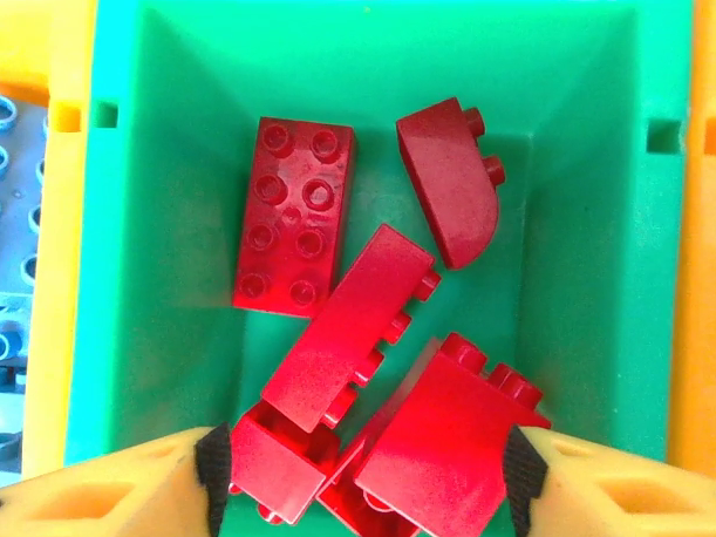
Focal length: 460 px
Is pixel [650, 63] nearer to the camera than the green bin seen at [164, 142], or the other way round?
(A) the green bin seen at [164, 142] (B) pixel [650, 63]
B

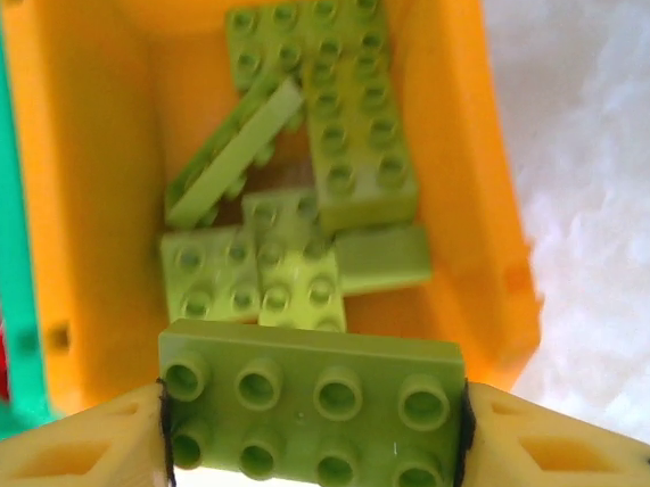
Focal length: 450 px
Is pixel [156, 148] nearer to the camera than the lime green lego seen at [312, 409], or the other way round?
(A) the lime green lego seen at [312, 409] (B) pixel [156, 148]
A

